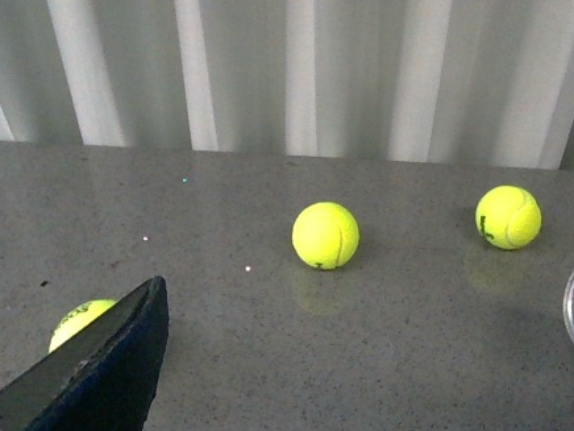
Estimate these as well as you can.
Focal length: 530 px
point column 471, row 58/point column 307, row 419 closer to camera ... point column 307, row 419
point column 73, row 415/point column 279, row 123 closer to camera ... point column 73, row 415
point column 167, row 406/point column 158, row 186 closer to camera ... point column 167, row 406
